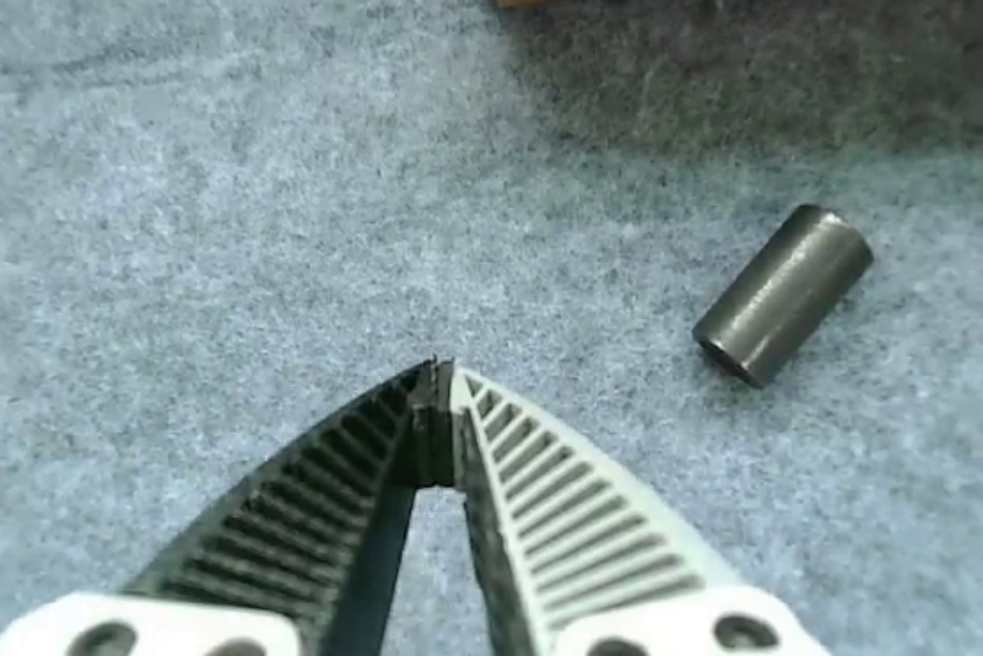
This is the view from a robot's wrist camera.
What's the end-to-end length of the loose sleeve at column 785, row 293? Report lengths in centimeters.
about 3.5 centimeters
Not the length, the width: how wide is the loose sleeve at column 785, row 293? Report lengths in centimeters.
about 1.6 centimeters
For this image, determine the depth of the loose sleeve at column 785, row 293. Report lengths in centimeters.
about 15.1 centimeters
